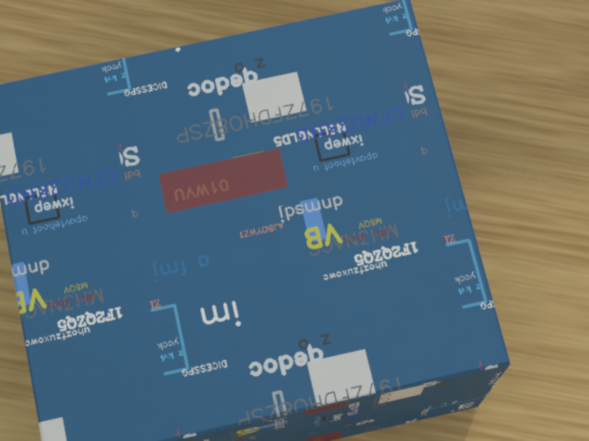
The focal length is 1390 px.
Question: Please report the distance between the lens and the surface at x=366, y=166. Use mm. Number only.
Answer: 401

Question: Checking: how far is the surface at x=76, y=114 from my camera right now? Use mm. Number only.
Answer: 406

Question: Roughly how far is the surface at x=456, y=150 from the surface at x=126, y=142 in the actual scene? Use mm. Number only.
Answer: 132

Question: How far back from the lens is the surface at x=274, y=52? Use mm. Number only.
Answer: 411

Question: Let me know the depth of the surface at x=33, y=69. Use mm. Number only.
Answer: 494

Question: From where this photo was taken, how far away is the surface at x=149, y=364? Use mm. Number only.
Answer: 385

